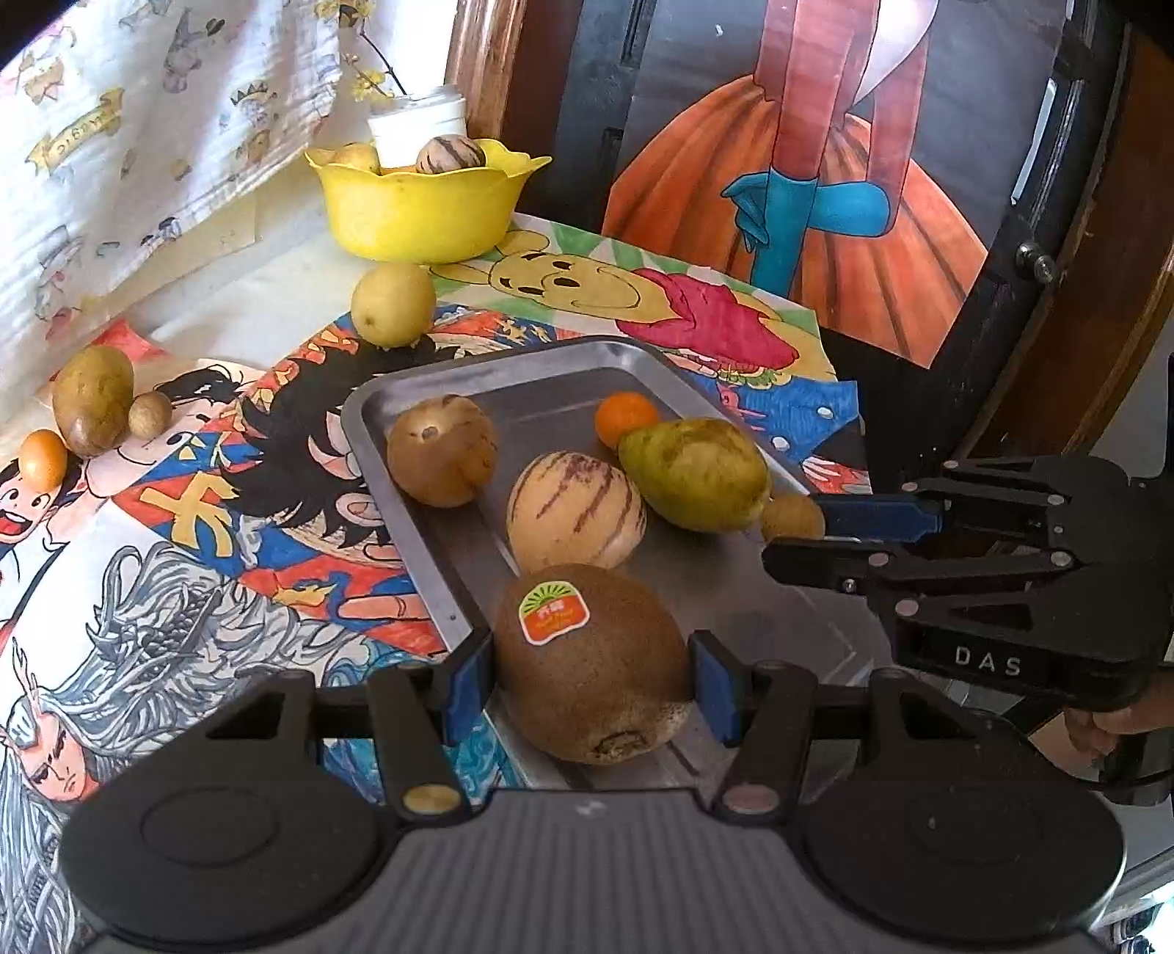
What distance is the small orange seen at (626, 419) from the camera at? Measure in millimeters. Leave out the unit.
271
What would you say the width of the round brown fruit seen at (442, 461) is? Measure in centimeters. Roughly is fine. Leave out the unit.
5
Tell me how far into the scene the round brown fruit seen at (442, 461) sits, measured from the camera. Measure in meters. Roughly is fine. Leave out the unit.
0.21
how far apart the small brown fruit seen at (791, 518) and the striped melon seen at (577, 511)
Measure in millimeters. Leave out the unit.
83
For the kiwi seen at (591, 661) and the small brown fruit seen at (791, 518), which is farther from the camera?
small brown fruit
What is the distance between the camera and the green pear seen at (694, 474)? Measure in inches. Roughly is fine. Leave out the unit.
9
